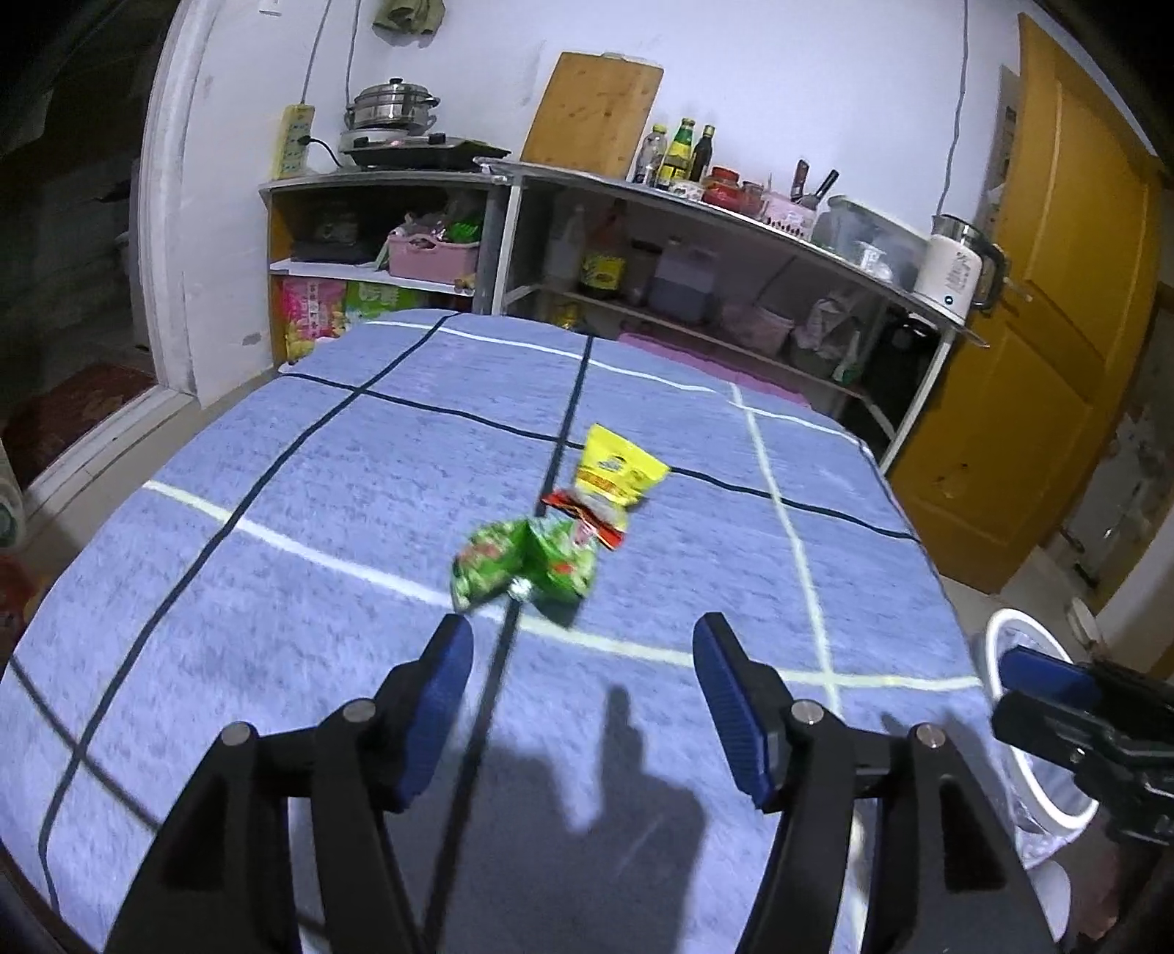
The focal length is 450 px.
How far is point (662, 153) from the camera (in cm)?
95.3
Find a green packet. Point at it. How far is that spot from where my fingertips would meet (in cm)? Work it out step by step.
Where the fingertips would meet: pixel (580, 622), depth ≈ 13.1 cm
Green packet: pixel (532, 555), depth ≈ 18.3 cm
Ahead = object depth - fingertip depth = 18.3 - 13.1 = 5.2 cm
Right of the fingertips ≈ -1.9 cm
Down from the fingertips ≈ -1.4 cm
Straight-line distance = √(ahead² + right² + down²) = √(5.2² + (-1.9)² + (-1.4)²) = 5.7 cm
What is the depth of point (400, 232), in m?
0.86
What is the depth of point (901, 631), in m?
0.24
